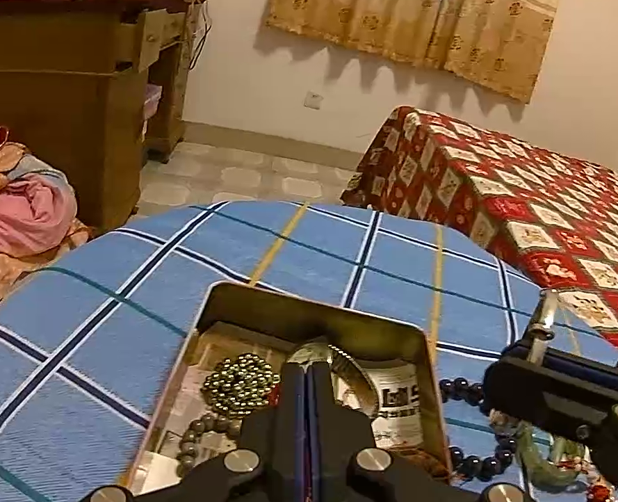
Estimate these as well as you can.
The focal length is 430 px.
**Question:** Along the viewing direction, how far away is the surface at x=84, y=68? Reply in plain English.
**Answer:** Close to 0.923 metres.

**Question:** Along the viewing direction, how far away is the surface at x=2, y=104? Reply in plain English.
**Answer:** Close to 0.934 metres.

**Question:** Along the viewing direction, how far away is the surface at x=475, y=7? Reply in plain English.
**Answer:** Close to 1.810 metres.

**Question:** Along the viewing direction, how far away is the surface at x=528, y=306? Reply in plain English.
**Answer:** Close to 0.405 metres.

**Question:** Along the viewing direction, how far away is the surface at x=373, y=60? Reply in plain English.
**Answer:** Close to 2.058 metres.

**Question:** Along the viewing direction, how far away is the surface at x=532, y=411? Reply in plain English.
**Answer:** Close to 0.113 metres.

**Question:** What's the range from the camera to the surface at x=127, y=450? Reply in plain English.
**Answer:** Approximately 0.194 metres.

